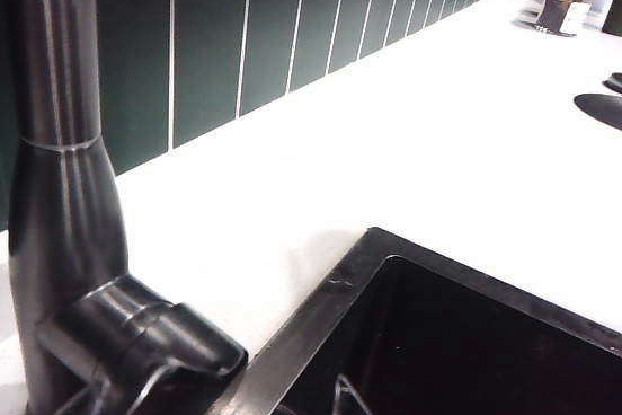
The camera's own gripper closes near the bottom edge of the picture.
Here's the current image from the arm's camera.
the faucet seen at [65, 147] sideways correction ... left 55mm
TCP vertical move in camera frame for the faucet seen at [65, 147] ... up
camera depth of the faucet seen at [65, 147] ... 160mm
